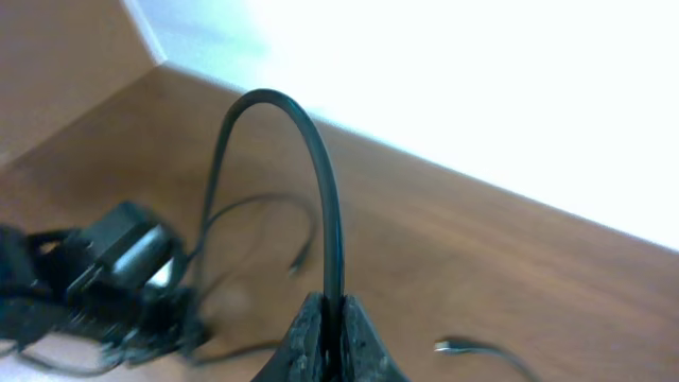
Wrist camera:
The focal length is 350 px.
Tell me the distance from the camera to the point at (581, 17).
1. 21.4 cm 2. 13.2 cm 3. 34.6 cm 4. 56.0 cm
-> 3
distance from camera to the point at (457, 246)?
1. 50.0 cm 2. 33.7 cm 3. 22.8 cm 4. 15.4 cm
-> 1
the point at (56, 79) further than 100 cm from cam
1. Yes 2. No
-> 2
